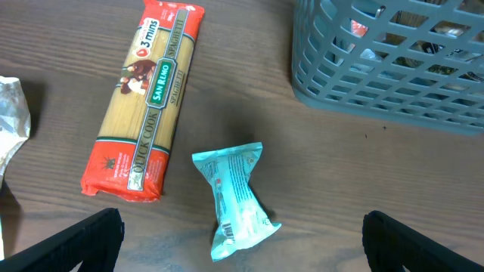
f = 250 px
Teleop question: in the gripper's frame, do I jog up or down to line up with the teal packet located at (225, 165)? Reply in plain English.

Move down.

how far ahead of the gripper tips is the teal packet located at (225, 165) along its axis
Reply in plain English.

Roughly 0.165 metres.

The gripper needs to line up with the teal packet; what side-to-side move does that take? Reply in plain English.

That's 0.019 metres to the left.

